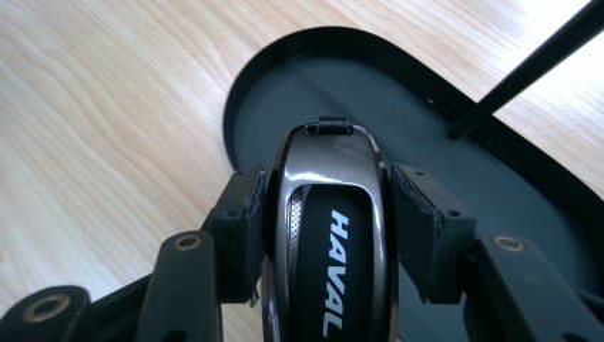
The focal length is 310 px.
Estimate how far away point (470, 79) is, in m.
0.26
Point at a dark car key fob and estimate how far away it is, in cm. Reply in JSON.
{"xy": [329, 272], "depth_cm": 8.0}
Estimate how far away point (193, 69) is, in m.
0.27
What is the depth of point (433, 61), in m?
0.26
